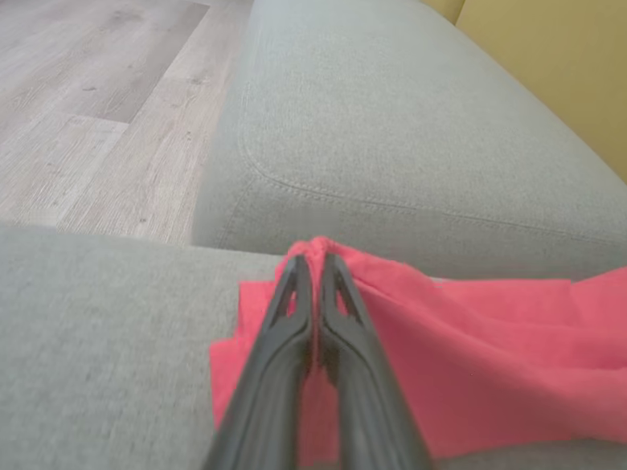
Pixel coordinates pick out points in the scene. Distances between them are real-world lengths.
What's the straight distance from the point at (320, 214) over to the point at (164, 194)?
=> About 54.1 cm
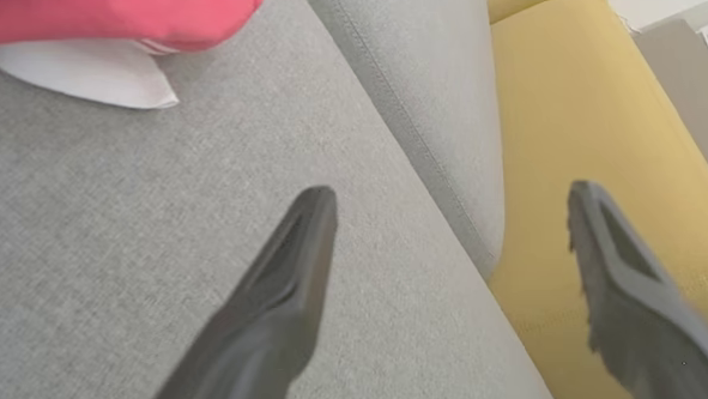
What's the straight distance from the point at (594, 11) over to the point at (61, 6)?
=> About 152.8 cm
